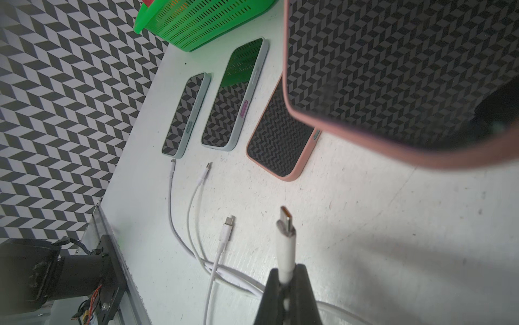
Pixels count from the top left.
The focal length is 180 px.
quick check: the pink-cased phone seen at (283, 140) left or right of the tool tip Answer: right
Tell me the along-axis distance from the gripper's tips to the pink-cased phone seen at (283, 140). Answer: approximately 9.8 centimetres
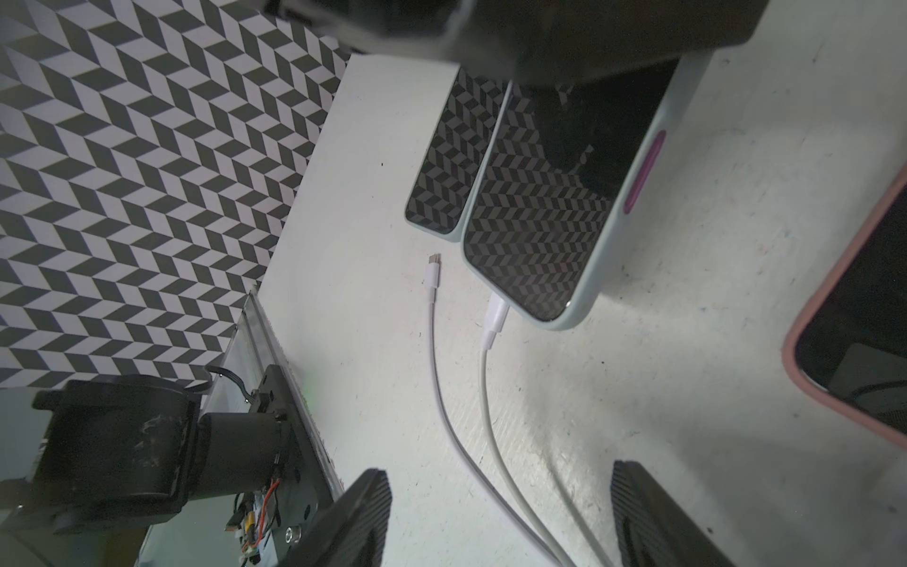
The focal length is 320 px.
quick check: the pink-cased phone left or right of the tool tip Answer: right
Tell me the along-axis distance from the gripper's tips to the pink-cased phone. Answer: approximately 1.9 centimetres
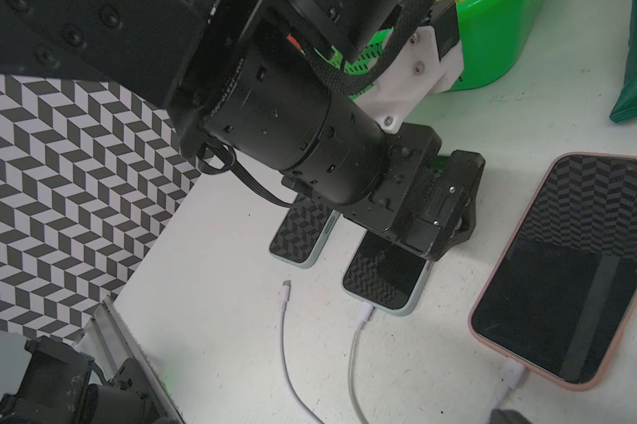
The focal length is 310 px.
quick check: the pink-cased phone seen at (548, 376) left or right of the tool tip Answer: right
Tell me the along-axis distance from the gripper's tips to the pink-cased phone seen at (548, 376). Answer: approximately 6.8 centimetres
